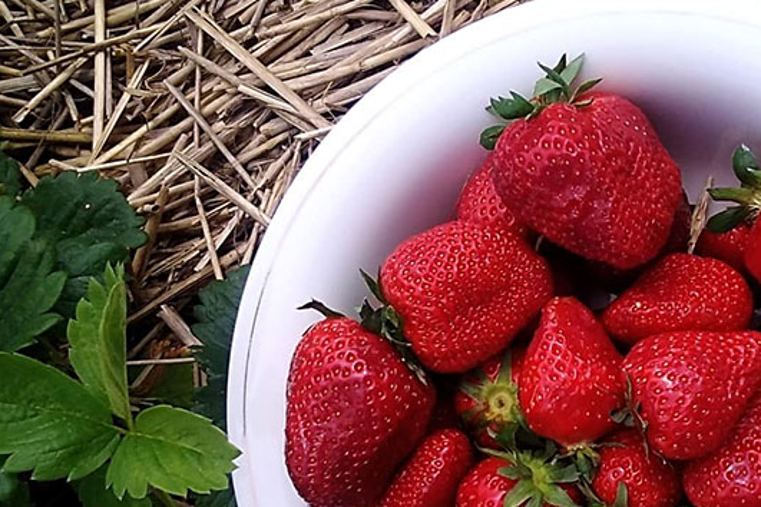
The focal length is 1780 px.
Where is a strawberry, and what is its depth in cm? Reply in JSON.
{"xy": [585, 169], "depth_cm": 42.9}
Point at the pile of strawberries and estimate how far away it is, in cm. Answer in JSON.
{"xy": [625, 420], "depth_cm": 44.7}
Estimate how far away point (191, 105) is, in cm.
53.4
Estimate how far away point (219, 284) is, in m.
0.51
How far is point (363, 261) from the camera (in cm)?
46.3
